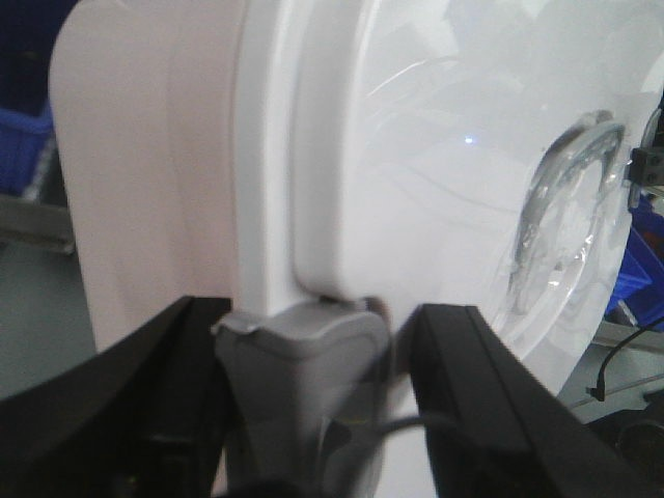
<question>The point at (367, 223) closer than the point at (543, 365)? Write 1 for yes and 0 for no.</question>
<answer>1</answer>
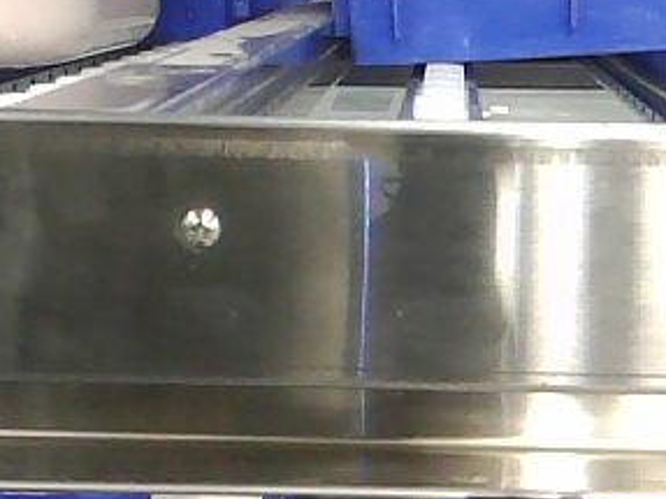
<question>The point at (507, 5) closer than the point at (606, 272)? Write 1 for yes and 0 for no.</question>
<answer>0</answer>
